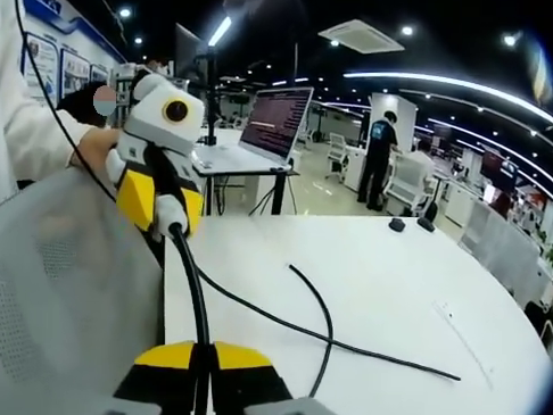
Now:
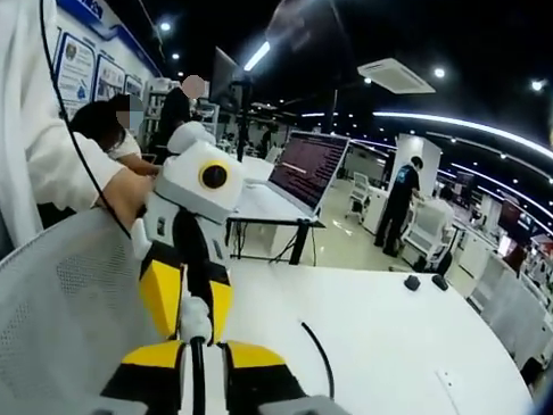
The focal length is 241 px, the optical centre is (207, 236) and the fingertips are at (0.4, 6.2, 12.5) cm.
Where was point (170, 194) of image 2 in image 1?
[137, 131]
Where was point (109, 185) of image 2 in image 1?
[83, 140]
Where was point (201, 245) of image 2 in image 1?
[170, 167]
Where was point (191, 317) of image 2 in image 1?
[166, 209]
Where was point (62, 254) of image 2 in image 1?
[39, 209]
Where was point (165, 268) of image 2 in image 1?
[139, 176]
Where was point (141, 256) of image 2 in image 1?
[117, 177]
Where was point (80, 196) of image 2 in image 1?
[54, 159]
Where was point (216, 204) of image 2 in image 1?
[181, 136]
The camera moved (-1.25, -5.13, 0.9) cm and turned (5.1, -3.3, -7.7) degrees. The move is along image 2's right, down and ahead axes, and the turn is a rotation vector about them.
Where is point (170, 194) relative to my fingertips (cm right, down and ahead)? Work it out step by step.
Match in image 1: (137, 131)
Lens distortion: too large to triangulate
Depth ≈ 20.8 cm
Right of the camera = (x - centre x) × depth / focal length = (170 - 207) × 20.8 / 241 = -3.2 cm
Down from the camera = (y - centre y) × depth / focal length = (194 - 236) × 20.8 / 241 = -3.6 cm
From the fingertips = (right, down, depth) - fingertips = (-3.2, -3.6, 20.8) - (0.4, 6.2, 12.5) = (-3.6, -9.8, 8.3) cm
Between the fingers? no
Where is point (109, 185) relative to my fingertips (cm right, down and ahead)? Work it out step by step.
Match in image 1: (83, 140)
Lens distortion: too large to triangulate
Depth ≈ 27.5 cm
Right of the camera ≈ -12.0 cm
Down from the camera ≈ -6.3 cm
From the fingertips = (right, down, depth) - fingertips = (-12.0, -6.3, 27.5) - (0.4, 6.2, 12.5) = (-12.4, -12.5, 15.0) cm
Between the fingers? no
